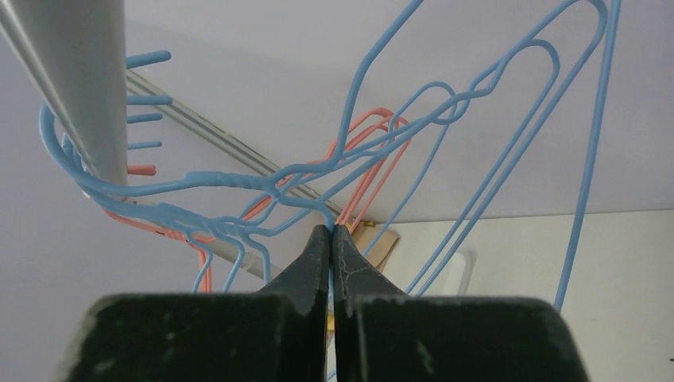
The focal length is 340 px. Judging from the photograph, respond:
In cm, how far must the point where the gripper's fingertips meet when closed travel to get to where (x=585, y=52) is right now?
31.4

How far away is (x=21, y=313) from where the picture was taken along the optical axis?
58.6 cm

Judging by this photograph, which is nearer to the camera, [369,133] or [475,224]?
[369,133]

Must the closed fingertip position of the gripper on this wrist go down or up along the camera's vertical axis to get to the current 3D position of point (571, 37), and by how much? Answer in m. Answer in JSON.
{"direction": "up", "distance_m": 0.155}

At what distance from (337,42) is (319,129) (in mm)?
211

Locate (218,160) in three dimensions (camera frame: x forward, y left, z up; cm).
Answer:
(80.0, 27.1, 7.4)

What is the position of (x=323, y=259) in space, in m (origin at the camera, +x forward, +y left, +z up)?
(0.102, 0.004, -0.020)

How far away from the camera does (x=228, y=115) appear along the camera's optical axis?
72.1 cm

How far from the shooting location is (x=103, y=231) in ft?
2.171

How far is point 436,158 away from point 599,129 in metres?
0.219

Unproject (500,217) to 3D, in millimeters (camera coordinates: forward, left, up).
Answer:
(622, -300, -46)

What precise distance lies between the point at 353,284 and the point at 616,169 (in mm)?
473

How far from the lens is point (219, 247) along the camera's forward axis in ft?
1.290

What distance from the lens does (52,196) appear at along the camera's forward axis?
0.624m

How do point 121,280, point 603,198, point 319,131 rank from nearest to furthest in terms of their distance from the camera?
1. point 603,198
2. point 319,131
3. point 121,280

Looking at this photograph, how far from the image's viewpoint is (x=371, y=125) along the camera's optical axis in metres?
0.528

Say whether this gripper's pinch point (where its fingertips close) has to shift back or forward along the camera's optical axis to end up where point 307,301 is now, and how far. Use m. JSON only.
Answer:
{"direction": "back", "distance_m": 0.078}

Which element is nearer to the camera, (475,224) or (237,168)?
(475,224)

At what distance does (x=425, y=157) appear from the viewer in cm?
56.0

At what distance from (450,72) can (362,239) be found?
53.5 cm

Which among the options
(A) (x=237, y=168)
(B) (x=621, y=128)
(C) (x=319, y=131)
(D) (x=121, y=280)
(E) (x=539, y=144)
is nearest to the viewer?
(B) (x=621, y=128)

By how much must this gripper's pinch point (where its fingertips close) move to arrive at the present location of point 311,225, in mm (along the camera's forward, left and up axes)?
(763, 62, -72)

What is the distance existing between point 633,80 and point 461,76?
0.154 meters

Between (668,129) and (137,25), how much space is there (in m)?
0.734

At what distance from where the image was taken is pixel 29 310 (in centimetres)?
59.2

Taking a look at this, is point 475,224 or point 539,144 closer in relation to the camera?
point 539,144

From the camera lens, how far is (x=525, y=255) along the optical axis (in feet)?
1.800
